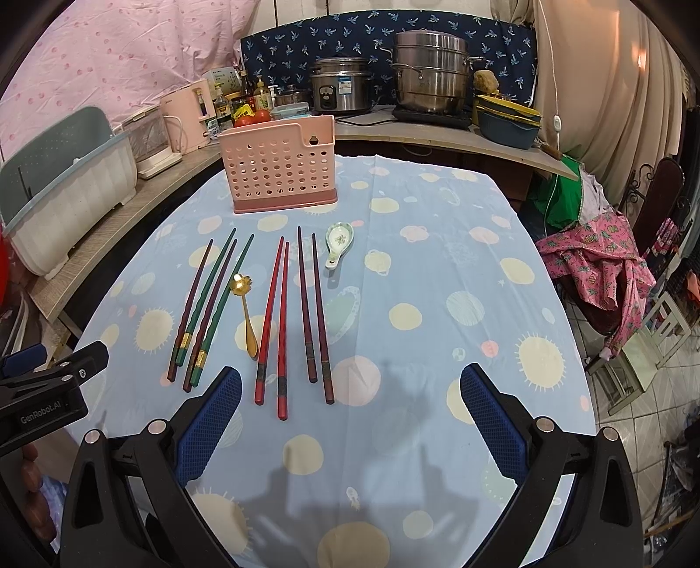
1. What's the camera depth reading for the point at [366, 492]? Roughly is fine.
7 inches
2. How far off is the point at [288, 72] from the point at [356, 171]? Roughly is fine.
42 inches
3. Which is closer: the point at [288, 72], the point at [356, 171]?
the point at [356, 171]
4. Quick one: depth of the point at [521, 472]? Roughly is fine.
2 inches
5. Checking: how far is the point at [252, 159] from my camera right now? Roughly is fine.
15 inches
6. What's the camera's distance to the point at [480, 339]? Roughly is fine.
10 inches
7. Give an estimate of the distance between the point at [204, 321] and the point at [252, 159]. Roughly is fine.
10 inches
